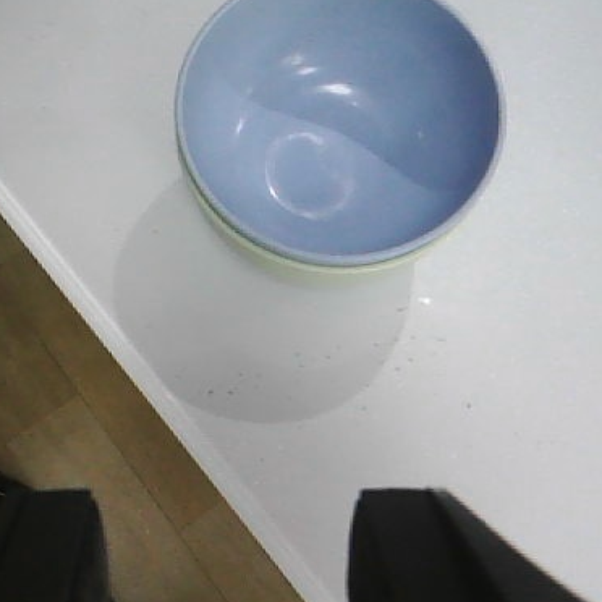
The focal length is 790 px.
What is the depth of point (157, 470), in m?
1.140
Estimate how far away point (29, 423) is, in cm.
116.5
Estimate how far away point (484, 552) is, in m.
0.090
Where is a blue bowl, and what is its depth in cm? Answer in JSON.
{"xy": [337, 107], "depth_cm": 38.7}
